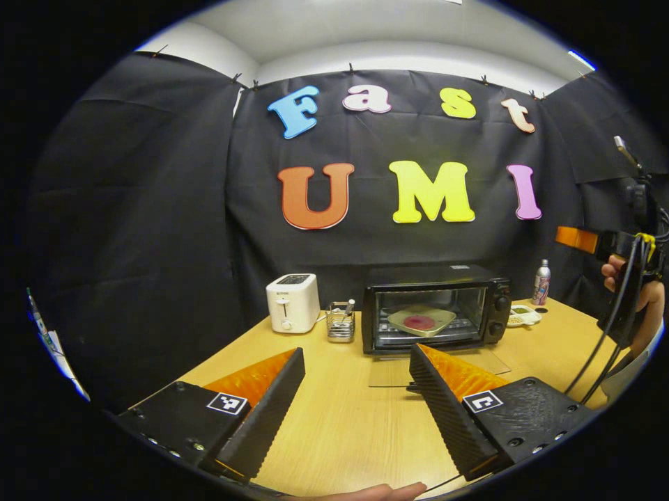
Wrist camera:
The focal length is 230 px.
- Tell me how far into the scene the point at column 461, row 97 sits, measured from the camera.
- Approx. 28.4 in
- Range to the point at column 339, row 148?
- Approx. 32.5 in
- Depth estimate for the point at column 254, row 265, please.
- Approx. 36.6 in
- camera to the point at column 265, row 205 distance pls
- Approx. 34.7 in
- Along the viewing direction, how far away is the point at column 382, row 184?
- Approx. 31.5 in
